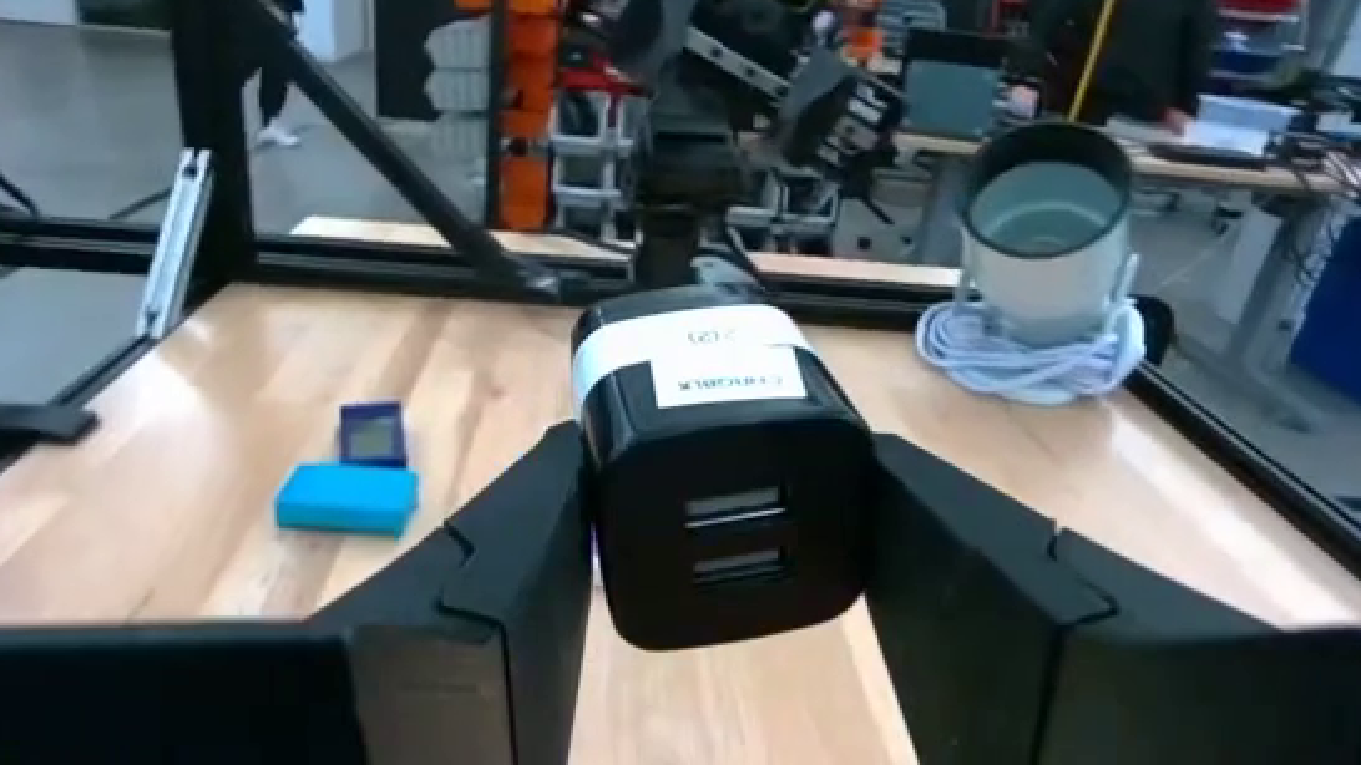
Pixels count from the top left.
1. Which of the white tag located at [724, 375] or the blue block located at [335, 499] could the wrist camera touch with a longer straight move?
the blue block
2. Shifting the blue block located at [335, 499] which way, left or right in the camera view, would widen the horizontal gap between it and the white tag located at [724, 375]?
left
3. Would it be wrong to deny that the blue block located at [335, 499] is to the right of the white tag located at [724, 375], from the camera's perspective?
no
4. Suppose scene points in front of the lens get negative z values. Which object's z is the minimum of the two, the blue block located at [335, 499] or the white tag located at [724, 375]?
the blue block
